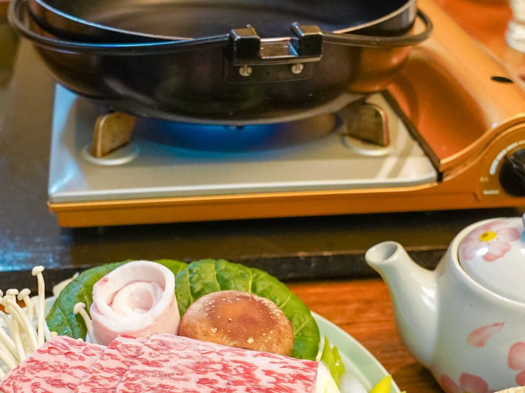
Question: From the image, estimate how long the silver stove burner plate near (227, 158) really is.
a: 7 inches
b: 10 inches
c: 15 inches
Answer: b

Question: what is distance of the silver stove burner plate near (227, 158) to the camera
a: 12 inches
b: 23 inches
Answer: b

Question: If you measured straight from the silver stove burner plate near (227, 158) to the white teapot near (520, 306) with a ruler, what would you get?
a: 1 inch
b: 2 inches
c: 9 inches
d: 5 inches
Answer: c

